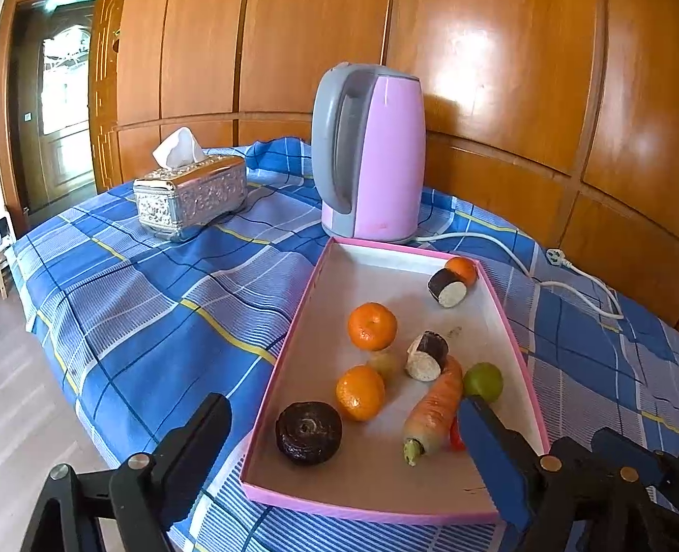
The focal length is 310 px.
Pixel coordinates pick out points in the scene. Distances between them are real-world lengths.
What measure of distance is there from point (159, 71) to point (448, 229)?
99.4 cm

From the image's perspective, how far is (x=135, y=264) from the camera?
0.353m

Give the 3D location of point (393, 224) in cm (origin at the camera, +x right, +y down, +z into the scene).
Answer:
(7.1, -6.9, 40.6)

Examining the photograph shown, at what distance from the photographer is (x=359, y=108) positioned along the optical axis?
329 mm

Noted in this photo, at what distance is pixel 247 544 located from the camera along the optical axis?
0.124 m

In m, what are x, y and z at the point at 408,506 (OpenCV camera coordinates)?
(0.041, 0.134, 0.143)

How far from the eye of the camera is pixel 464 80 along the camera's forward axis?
0.442m

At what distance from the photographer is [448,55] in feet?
1.413

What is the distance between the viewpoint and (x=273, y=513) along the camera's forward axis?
5.48 inches

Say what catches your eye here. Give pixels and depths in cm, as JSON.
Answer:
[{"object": "pink electric kettle", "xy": [370, 152], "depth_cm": 35.4}, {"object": "pink-rimmed shallow tray", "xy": [296, 328], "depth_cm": 24.3}, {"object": "carrot", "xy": [436, 410], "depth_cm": 17.4}, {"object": "dark round fruit", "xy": [310, 431], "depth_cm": 16.5}, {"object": "silver tissue box", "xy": [189, 196], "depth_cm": 40.4}, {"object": "green fruit", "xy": [484, 382], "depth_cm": 20.0}]

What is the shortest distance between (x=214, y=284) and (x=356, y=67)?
0.918 feet

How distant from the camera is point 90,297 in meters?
0.278

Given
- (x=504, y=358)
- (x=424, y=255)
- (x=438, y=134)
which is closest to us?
(x=504, y=358)

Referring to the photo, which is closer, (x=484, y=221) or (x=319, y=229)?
(x=319, y=229)

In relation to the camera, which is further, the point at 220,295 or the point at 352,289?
the point at 352,289

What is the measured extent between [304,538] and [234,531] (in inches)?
1.67

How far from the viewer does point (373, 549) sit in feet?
0.401

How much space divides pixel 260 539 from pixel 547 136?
0.634 meters
